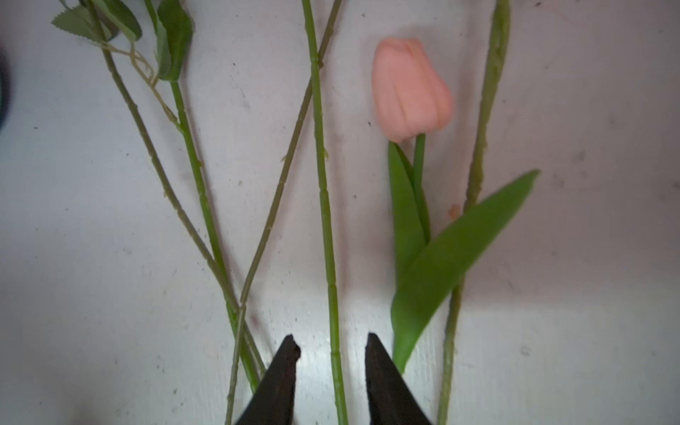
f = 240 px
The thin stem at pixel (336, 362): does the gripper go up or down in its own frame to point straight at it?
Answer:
Down
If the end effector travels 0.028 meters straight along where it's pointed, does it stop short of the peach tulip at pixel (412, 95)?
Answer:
Yes
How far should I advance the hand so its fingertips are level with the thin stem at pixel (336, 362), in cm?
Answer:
3.0 centimeters
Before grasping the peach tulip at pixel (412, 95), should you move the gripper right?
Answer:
Yes
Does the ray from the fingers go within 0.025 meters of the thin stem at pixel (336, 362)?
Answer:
No
